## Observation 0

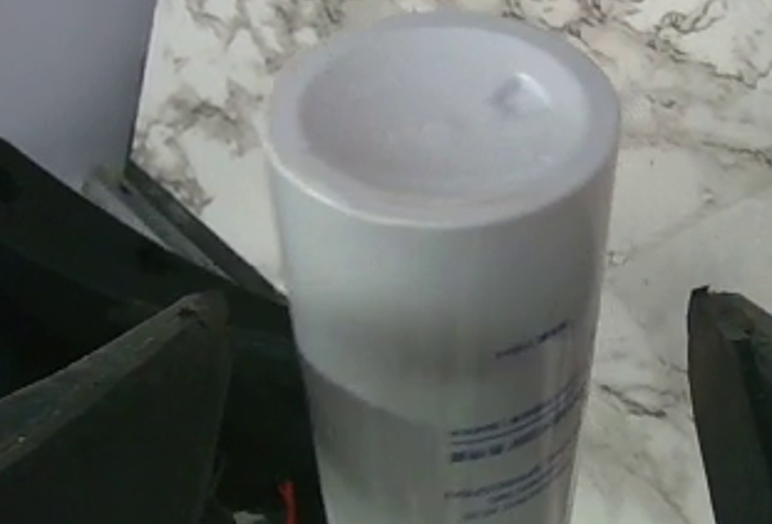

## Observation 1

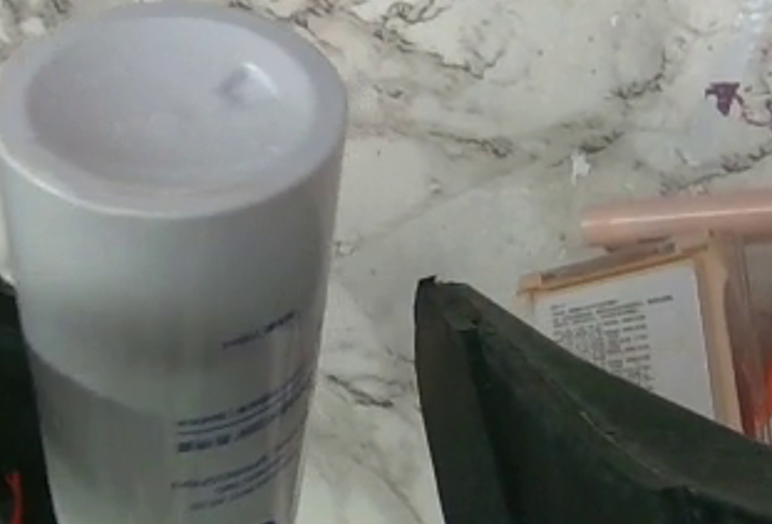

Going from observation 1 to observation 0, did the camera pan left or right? left
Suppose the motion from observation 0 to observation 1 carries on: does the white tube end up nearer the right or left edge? left
